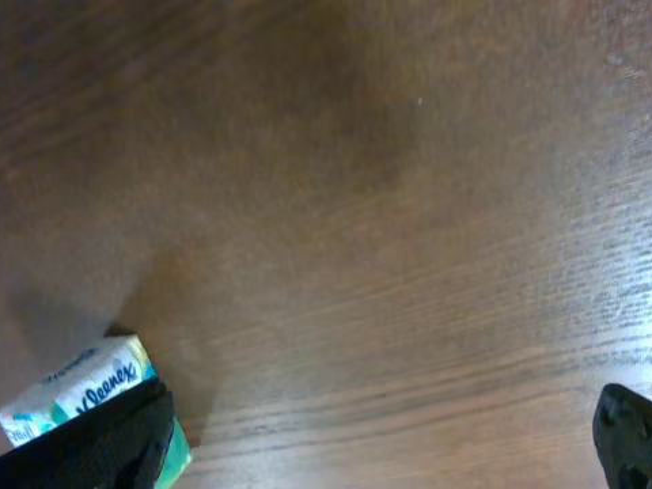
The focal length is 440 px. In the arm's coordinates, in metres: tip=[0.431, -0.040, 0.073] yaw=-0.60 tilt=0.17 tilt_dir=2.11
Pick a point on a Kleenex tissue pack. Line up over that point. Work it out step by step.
Kleenex tissue pack: at (109, 368)
Spot straight below the gripper: (414, 263)
Error right in the picture: about -0.127 m
Error up in the picture: about -0.050 m
Picture right, in the arm's axes = (cos(yaw), sin(yaw)) = (cos(-0.60), sin(-0.60)) = (0.825, -0.565)
Picture up, in the arm's axes = (-sin(yaw), cos(yaw)) = (0.565, 0.825)
Move = error right * picture right + error up * picture up = -0.127 * (0.825, -0.565) + (-0.050) * (0.565, 0.825) = (-0.133, 0.031) m
Goal = tip + move = (0.431, -0.040) + (-0.133, 0.031) = (0.298, -0.009) m
Length of the move = sqrt((-0.133)^2 + 0.031^2) = 0.137 m
Lined up before moving (within 0.02 m)? 0.137 >= 0.02, so no
